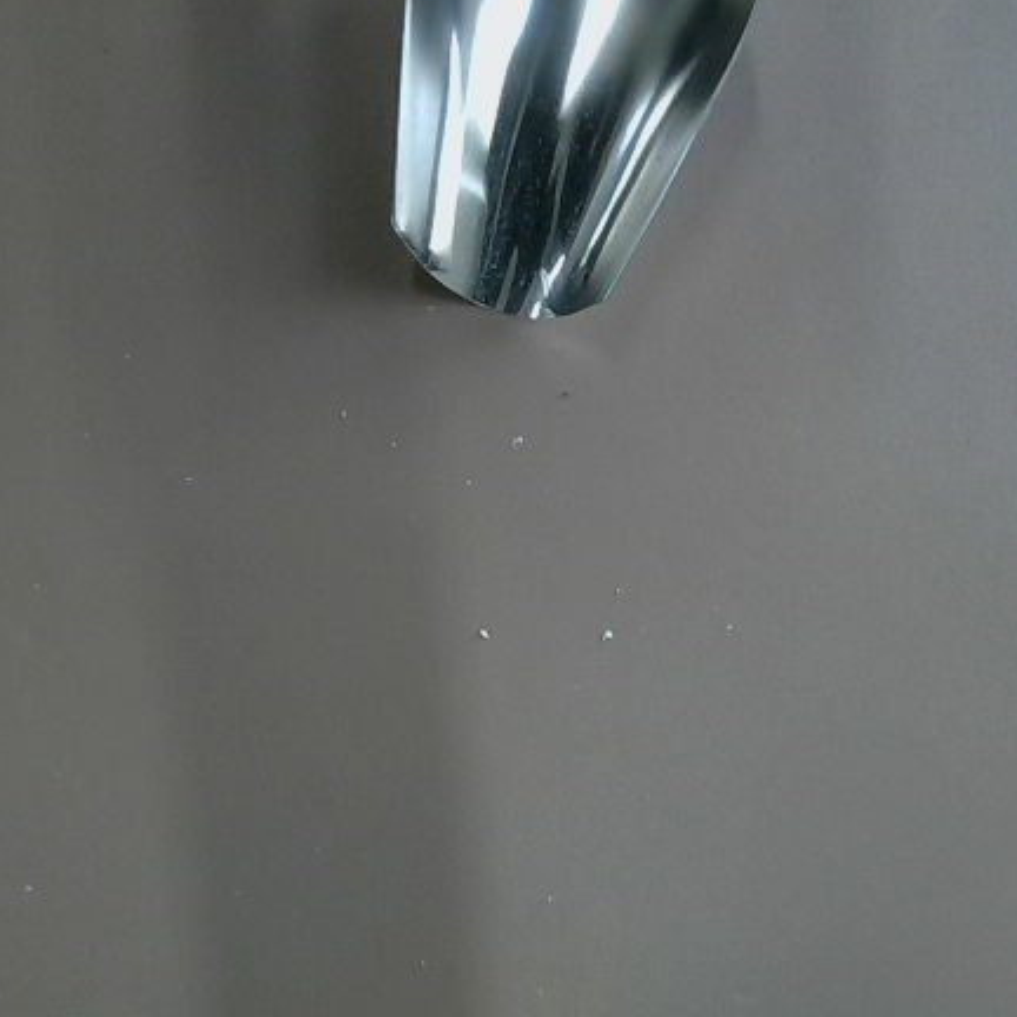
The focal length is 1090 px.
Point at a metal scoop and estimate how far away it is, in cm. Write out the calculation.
Pixel: (568, 100)
Opposite edges: (399, 86), (709, 108)
Apparent size = √((709 - 399)² + (108 - 86)²) = 311 px
Actual size ≈ 9.0 cm
Depth = focal length × actual size / apparent size = 1090 × 9.0 / 311 = 31.5 cm
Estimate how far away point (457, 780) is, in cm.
34.9
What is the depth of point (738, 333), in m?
0.340
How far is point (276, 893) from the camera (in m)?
0.353
